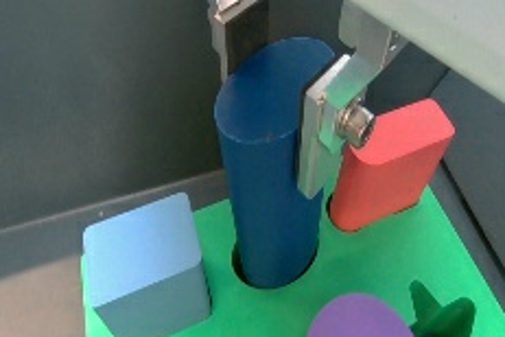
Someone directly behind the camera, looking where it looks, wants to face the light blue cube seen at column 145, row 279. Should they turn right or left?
Left.
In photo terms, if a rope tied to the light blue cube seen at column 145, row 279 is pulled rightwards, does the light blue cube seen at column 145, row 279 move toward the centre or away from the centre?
Toward the centre.
